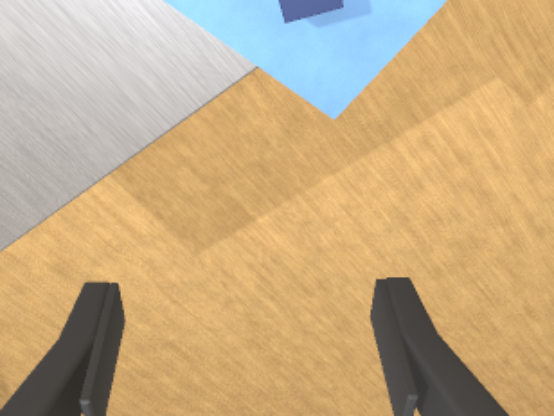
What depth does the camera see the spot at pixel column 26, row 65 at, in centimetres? 36.1
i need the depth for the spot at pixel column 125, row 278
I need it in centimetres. 158.6
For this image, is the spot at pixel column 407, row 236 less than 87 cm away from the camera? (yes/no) No.
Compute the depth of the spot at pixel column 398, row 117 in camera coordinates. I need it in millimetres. 1278
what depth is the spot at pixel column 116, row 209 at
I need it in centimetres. 143.8
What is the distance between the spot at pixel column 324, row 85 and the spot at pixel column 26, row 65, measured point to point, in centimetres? 19.6
